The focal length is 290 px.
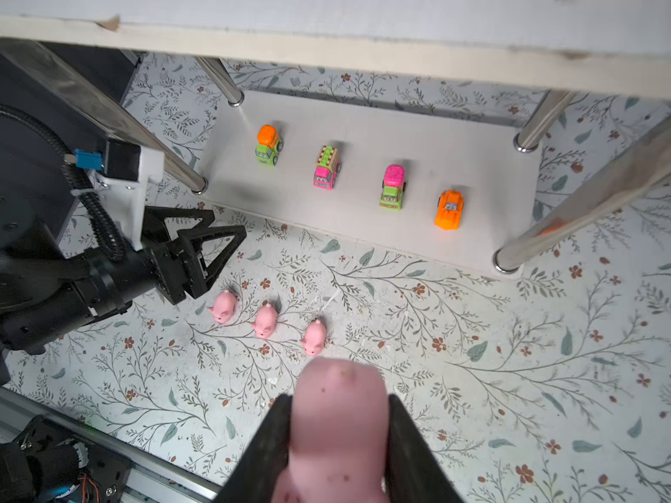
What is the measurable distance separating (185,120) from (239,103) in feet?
0.59

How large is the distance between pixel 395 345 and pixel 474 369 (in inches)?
4.18

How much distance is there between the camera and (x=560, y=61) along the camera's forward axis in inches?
3.92

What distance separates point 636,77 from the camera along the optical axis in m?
0.10

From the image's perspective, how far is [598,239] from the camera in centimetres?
39.2

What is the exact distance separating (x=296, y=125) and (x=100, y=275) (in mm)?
325

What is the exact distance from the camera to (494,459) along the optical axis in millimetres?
357

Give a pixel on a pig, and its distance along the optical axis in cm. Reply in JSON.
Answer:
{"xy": [339, 404], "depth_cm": 7.4}

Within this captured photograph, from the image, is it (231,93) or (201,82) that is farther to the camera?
(201,82)

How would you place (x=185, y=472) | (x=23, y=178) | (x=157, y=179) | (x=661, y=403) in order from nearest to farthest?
(x=157, y=179) → (x=661, y=403) → (x=185, y=472) → (x=23, y=178)

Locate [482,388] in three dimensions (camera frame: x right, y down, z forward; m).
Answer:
(0.193, 0.168, 0.378)

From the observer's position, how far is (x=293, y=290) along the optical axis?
18.21 inches

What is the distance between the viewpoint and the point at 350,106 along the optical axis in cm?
44.9

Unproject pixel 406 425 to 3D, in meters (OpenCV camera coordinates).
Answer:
(0.019, 0.043, 0.077)

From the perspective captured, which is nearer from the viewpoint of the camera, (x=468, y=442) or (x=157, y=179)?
(x=157, y=179)

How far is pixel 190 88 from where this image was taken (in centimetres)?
61.8

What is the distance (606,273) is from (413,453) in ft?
1.53

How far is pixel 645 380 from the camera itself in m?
0.35

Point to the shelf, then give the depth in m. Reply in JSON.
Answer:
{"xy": [387, 48], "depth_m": 0.116}
